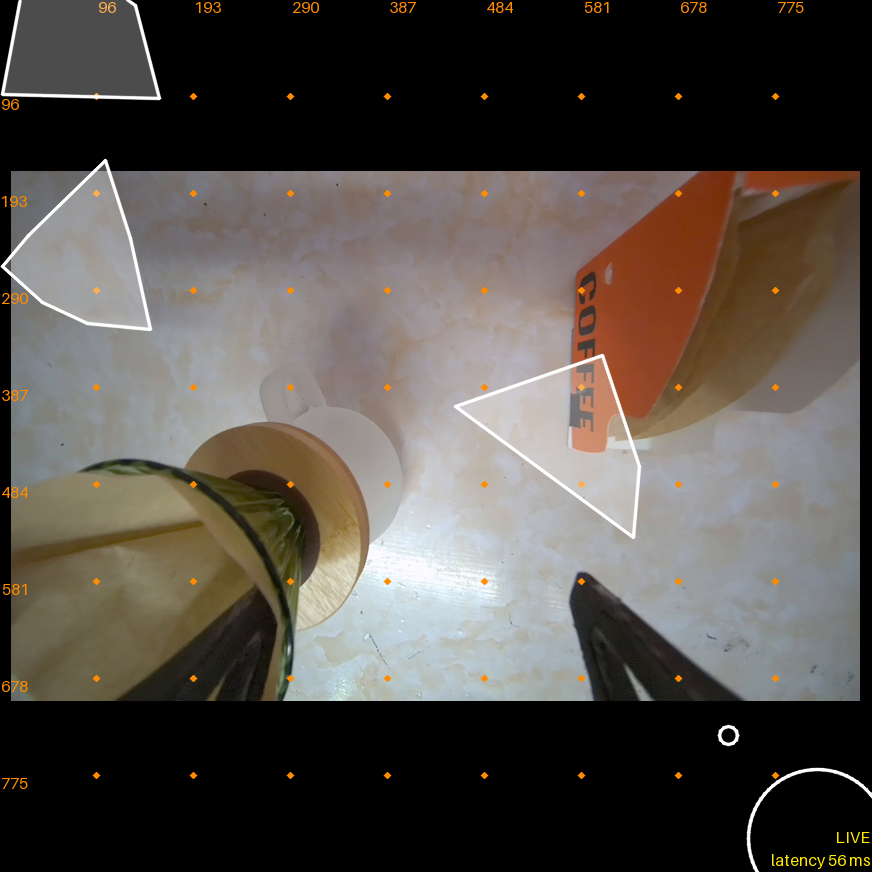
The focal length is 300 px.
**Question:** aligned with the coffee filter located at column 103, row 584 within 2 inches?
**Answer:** No

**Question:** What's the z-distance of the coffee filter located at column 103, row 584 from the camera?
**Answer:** 4 inches

